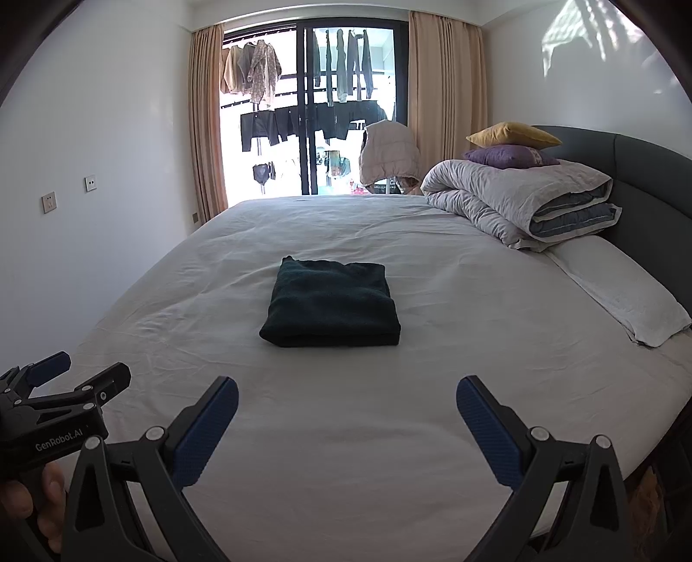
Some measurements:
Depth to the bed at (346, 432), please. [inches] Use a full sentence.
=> Looking through the camera, the bed at (346, 432) is about 11.0 inches away.
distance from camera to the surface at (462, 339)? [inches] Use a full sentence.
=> In this image, the depth of the surface at (462, 339) is roughly 16.8 inches.
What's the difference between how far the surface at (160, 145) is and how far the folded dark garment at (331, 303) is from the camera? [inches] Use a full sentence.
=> Along the optical axis, the surface at (160, 145) is offset behind the folded dark garment at (331, 303) by 34.1 inches.
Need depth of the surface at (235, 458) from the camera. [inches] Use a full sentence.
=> In camera coordinates, the surface at (235, 458) has a depth of 9.3 inches.
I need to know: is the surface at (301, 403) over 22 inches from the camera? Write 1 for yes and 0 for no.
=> 0
